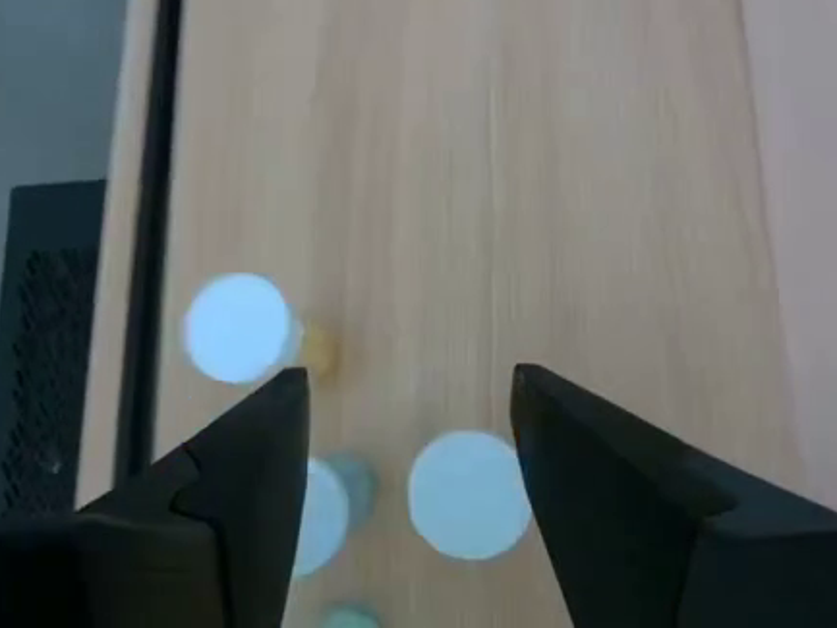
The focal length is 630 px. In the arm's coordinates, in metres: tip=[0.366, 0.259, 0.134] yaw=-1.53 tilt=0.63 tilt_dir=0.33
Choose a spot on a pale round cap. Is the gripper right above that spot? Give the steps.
Pale round cap: at (327, 501)
Spot straight below the gripper: (444, 418)
Error right in the picture ≈ -0.022 m
Error up in the picture ≈ -0.020 m
Picture right, in the arm's axes = (cos(yaw), sin(yaw)) = (cos(-1.53), sin(-1.53)) = (0.041, -0.999)
Picture up, in the arm's axes = (-sin(yaw), cos(yaw)) = (0.999, 0.041)
Move = error right × picture right + error up × picture up = -0.022 × (0.041, -0.999) + (-0.020) × (0.999, 0.041) = (-0.021, 0.021) m
New position = tip + move = (0.366, 0.259) + (-0.021, 0.021) = (0.345, 0.280) m
Length of the move = √((-0.021)² + 0.021²) = 0.030 m
Lined up (within 0.02 m)? 0.030 ≥ 0.02, so no
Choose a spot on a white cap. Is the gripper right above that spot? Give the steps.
White cap: at (468, 503)
Spot straight below the gripper: (444, 418)
Error right in the picture ≈ 0.009 m
Error up in the picture ≈ -0.020 m
Picture right, in the arm's axes = (cos(yaw), sin(yaw)) = (cos(-1.53), sin(-1.53)) = (0.041, -0.999)
Picture up, in the arm's axes = (-sin(yaw), cos(yaw)) = (0.999, 0.041)
Move = error right × picture right + error up × picture up = 0.009 × (0.041, -0.999) + (-0.020) × (0.999, 0.041) = (-0.020, -0.010) m
New position = tip + move = (0.366, 0.259) + (-0.020, -0.010) = (0.346, 0.249) m
Length of the move = √((-0.020)² + (-0.010)²) = 0.022 m
Lined up (within 0.02 m)? 0.022 ≥ 0.02, so no
